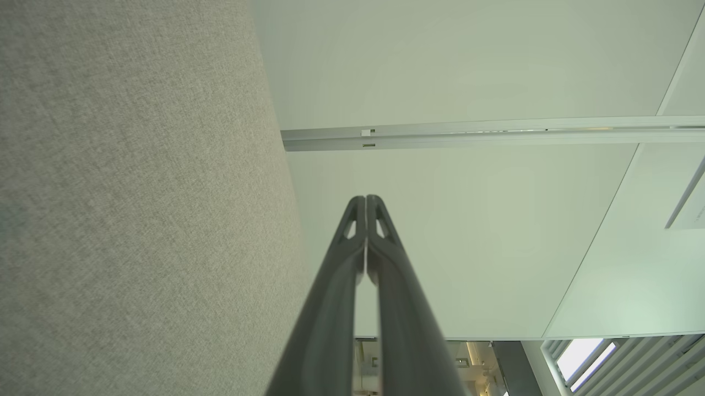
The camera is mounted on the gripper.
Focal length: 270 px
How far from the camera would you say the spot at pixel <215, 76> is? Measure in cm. 23.4 cm.
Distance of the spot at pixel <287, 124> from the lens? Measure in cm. 73.0 cm.
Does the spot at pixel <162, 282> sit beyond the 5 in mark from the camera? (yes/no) Yes.
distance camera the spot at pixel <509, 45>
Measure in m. 0.570 m.
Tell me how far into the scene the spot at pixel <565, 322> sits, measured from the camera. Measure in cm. 109.2 cm.
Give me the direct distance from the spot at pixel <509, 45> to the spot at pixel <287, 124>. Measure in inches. 22.1 in.
